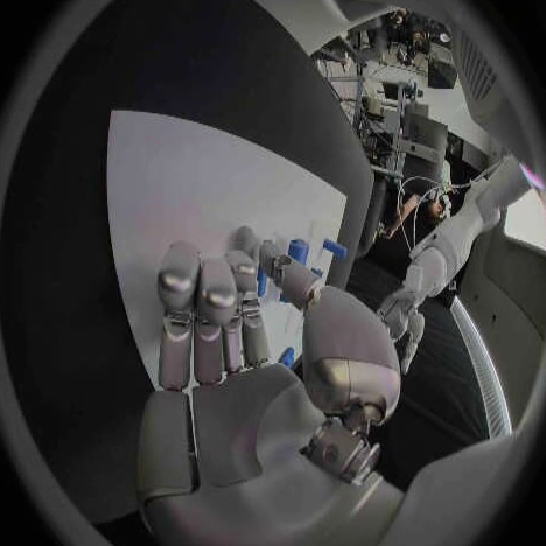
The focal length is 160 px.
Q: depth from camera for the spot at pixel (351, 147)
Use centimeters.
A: About 26.5 cm
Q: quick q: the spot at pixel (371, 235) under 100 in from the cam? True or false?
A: True
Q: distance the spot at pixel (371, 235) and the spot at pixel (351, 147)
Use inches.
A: About 54.2 in
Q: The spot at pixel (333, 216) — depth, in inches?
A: About 11.0 in
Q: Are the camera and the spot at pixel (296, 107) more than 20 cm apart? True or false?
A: False
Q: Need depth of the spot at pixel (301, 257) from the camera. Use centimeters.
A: About 16.4 cm
